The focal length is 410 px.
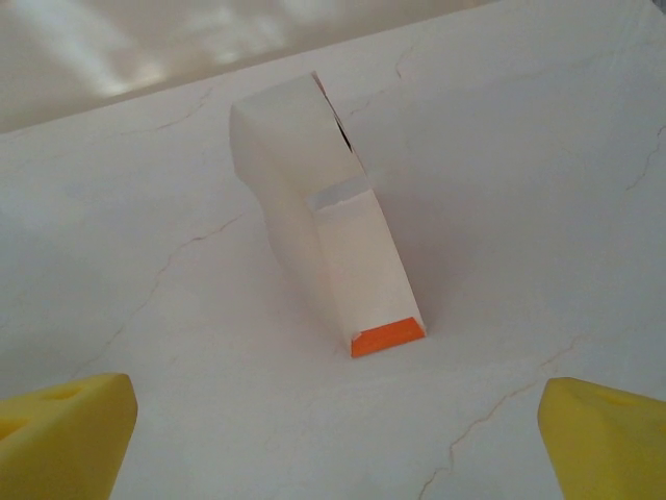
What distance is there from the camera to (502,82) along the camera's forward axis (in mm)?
372

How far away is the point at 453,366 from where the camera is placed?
0.847 feet

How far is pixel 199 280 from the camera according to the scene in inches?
13.22

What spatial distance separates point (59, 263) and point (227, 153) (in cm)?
18.8

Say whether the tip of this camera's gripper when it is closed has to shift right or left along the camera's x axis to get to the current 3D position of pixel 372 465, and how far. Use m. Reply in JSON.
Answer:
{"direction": "right", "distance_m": 0.023}

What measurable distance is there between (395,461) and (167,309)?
20.7 cm

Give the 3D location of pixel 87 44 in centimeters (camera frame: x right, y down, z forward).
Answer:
(-27.1, -23.0, 45.2)

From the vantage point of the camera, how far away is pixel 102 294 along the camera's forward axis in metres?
0.351

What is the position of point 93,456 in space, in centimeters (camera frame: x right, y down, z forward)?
(-4.7, 4.0, 7.9)

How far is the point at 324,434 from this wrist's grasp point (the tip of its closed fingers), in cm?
18.1

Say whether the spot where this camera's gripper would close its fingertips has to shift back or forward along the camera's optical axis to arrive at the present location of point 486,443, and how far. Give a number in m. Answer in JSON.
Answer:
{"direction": "forward", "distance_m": 0.139}

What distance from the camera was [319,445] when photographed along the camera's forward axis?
25.2 cm

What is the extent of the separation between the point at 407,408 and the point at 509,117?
25.7cm

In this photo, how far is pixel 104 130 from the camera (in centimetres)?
47.3

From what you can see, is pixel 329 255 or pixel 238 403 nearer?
pixel 238 403

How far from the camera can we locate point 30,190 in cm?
44.8

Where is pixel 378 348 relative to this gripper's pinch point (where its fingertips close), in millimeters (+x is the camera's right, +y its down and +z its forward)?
(30, 32, 179)

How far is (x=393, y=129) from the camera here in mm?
372

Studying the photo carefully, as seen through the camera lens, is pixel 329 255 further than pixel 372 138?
No

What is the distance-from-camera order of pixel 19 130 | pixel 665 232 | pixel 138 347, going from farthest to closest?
pixel 19 130 → pixel 138 347 → pixel 665 232

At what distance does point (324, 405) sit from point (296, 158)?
16.4 cm

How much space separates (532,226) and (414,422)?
0.161 metres

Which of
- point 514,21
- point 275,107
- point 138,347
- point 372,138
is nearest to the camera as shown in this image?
point 275,107

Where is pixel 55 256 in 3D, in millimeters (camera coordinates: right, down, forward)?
(-263, 6, 387)

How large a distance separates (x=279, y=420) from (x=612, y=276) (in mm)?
236

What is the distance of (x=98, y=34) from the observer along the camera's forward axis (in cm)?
44.5

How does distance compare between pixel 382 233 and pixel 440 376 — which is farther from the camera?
pixel 382 233
